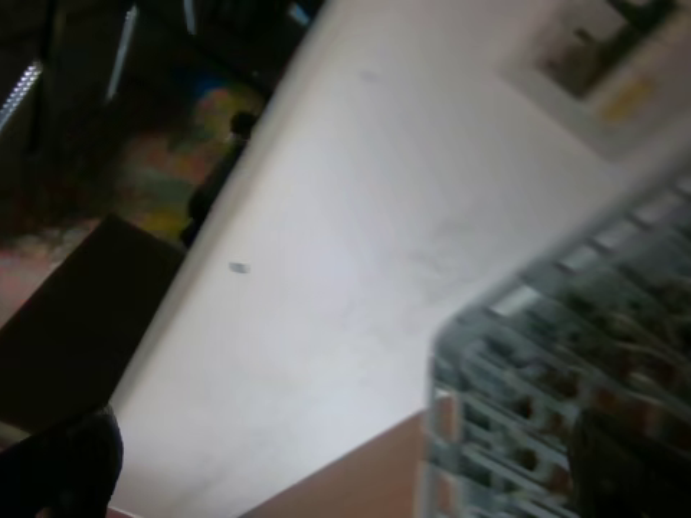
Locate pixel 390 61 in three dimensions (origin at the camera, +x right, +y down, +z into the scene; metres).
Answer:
(0.036, -0.156, 0.367)

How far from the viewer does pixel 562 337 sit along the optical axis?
0.479 meters

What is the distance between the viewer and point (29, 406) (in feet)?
3.962

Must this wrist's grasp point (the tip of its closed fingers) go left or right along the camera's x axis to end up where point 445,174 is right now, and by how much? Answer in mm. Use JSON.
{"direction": "right", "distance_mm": 92}

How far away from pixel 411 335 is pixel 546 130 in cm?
29.2

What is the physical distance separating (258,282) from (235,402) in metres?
0.286

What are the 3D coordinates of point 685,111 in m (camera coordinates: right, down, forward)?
(0.259, -0.112, 0.356)

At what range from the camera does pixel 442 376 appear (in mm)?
509

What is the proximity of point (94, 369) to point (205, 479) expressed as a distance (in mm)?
589

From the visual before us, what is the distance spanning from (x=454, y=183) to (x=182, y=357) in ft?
1.594

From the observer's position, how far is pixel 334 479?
77.4 centimetres

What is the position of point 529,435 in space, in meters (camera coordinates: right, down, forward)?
(0.180, 0.173, 0.460)

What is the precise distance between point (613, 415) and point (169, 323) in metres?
0.544

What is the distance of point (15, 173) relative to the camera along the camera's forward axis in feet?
9.685

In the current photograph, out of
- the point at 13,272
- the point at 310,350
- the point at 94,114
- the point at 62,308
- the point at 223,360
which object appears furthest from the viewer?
the point at 94,114

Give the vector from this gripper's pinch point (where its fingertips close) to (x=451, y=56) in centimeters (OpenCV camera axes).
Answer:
(8.3, -18.9, 26.2)

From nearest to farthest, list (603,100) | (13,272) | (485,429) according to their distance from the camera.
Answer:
(603,100) < (485,429) < (13,272)

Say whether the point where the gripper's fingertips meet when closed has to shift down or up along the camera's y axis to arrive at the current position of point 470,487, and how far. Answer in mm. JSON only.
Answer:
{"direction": "down", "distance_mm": 174}

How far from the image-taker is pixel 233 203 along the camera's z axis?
1.652 ft

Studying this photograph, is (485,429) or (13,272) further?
(13,272)

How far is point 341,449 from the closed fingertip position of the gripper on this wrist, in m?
0.754

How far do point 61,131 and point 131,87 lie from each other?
1.911ft

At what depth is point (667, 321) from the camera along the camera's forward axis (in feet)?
1.314

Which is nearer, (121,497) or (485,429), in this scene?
(485,429)

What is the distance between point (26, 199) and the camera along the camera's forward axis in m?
3.029

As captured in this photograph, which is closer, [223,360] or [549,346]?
[549,346]

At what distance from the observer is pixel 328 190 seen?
457mm
